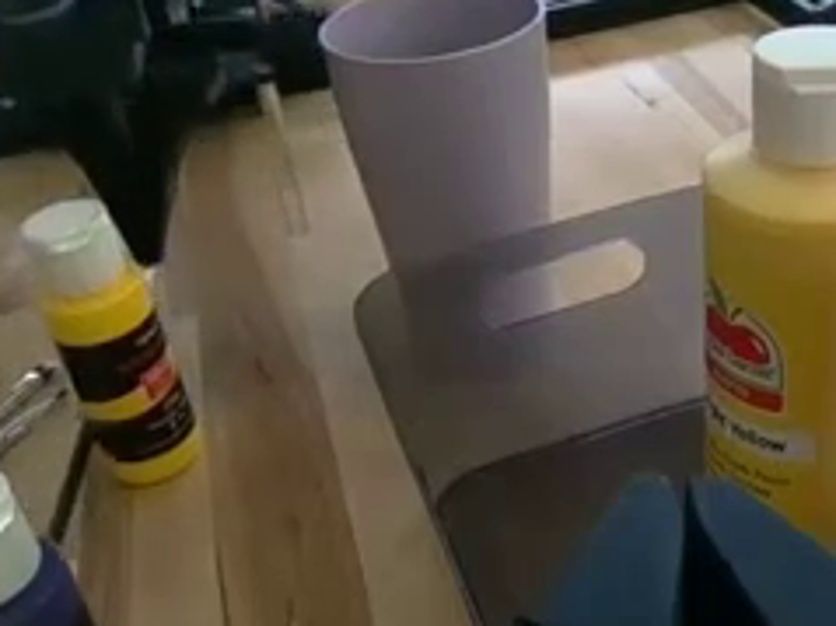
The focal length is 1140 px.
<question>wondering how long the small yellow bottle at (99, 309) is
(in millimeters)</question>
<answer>102 mm.</answer>
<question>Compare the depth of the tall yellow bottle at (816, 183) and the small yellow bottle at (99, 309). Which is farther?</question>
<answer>The small yellow bottle.</answer>
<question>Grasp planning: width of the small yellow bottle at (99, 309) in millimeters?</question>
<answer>31 mm.</answer>
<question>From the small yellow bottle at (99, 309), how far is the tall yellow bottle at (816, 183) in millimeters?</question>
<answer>236 mm.</answer>
